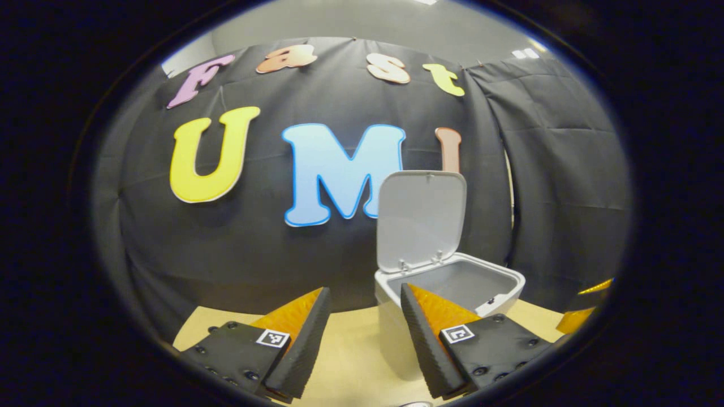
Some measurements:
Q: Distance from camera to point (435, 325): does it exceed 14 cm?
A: no
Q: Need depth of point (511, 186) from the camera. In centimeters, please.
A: roughly 70.0 cm
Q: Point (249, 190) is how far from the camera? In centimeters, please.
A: roughly 45.6 cm
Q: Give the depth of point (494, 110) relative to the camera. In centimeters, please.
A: roughly 72.9 cm
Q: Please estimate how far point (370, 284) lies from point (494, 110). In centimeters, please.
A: roughly 127.0 cm
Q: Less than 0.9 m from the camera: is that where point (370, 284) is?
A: yes
